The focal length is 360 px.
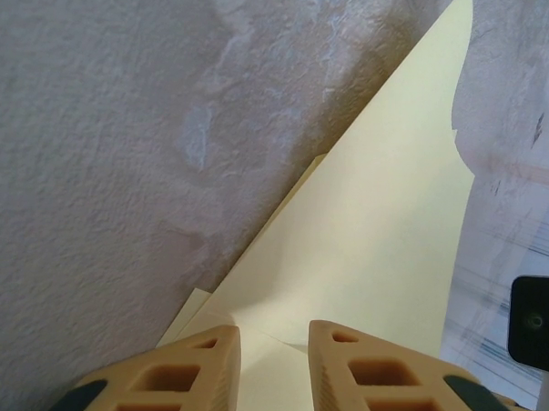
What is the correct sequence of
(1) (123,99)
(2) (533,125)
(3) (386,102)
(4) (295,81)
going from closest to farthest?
(1) (123,99) < (4) (295,81) < (3) (386,102) < (2) (533,125)

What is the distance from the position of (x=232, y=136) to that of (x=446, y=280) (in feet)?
0.651

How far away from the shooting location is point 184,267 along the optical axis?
0.073 meters

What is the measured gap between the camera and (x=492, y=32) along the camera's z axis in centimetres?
14.6

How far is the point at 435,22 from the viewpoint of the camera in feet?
0.360

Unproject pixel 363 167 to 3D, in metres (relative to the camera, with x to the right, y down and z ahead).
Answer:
(0.027, -0.012, 0.110)

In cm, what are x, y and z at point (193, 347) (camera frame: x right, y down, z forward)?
(-1.8, 3.1, 7.6)

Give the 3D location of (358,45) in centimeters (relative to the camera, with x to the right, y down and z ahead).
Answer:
(2.1, -4.0, 8.8)

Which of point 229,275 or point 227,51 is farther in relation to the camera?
point 229,275

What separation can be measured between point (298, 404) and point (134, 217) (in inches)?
4.13

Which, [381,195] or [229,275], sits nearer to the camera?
[229,275]

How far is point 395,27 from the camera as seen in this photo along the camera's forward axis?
97 millimetres

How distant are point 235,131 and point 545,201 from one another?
1.830 feet

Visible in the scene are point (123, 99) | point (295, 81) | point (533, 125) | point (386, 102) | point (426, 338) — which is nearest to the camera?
point (123, 99)

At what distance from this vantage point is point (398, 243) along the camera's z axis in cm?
15.0

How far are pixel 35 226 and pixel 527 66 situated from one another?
24.1 cm

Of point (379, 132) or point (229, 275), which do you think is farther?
point (379, 132)

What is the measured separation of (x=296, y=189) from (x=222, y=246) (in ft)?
0.080

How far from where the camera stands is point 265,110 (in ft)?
0.243

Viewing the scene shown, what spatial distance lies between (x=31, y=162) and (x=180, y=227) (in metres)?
0.028

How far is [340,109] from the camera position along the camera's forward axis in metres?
0.092

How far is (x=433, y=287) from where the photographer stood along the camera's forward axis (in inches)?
8.13

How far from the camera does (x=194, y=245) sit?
0.240 ft
